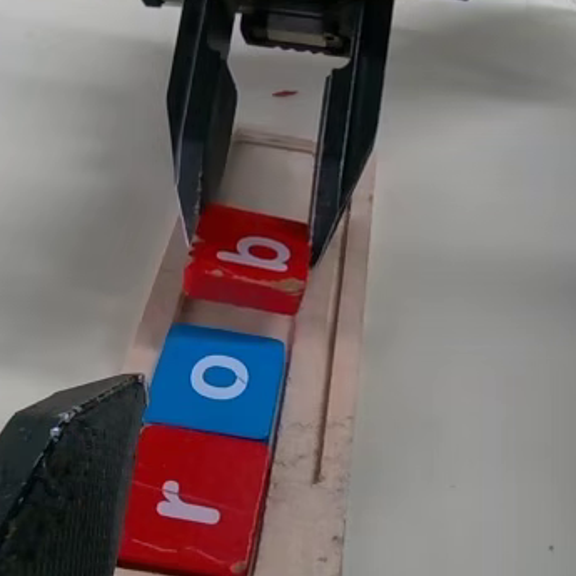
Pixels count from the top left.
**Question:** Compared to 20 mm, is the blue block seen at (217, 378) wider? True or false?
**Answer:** True

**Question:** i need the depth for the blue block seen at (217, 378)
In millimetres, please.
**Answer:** 167

